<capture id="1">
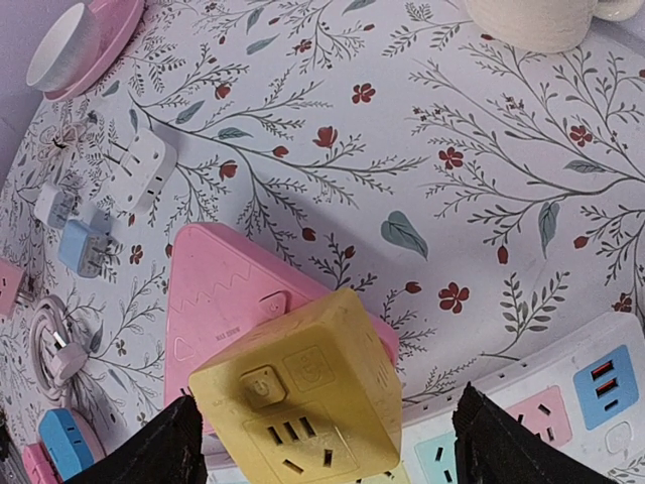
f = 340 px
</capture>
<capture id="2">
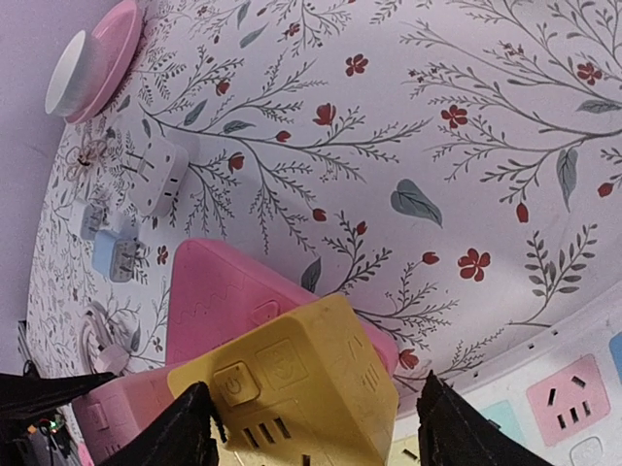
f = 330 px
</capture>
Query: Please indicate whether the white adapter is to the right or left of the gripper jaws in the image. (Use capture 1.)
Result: Left
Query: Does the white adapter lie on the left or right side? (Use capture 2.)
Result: Left
